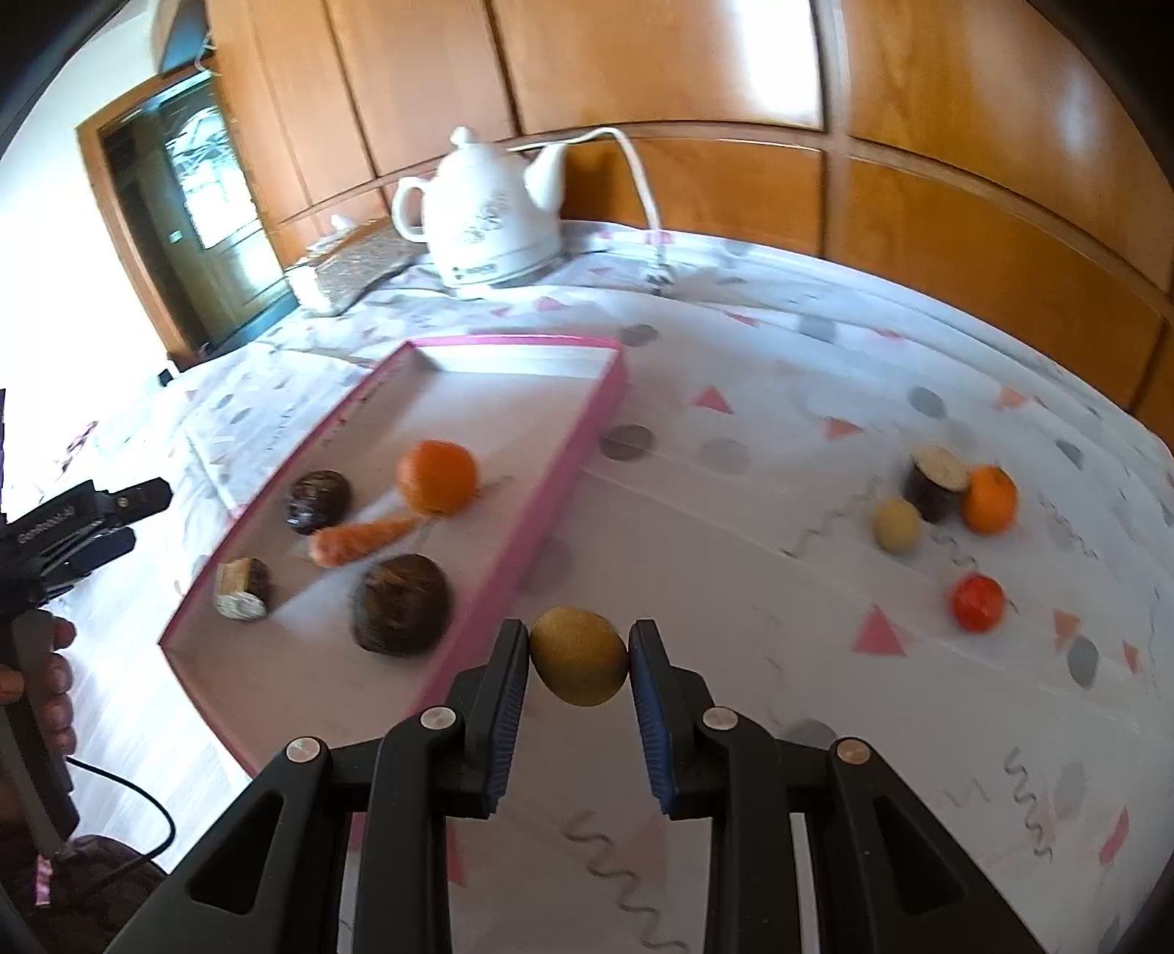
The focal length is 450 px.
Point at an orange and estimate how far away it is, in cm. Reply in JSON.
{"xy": [436, 476], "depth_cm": 20.8}
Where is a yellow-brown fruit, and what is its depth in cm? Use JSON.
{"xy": [579, 664], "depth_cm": 10.8}
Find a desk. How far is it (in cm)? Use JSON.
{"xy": [734, 558], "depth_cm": 19.6}
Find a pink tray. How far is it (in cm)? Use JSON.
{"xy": [513, 547], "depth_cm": 18.6}
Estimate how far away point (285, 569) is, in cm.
23.0
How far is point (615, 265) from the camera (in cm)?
43.6
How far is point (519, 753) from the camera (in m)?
0.154
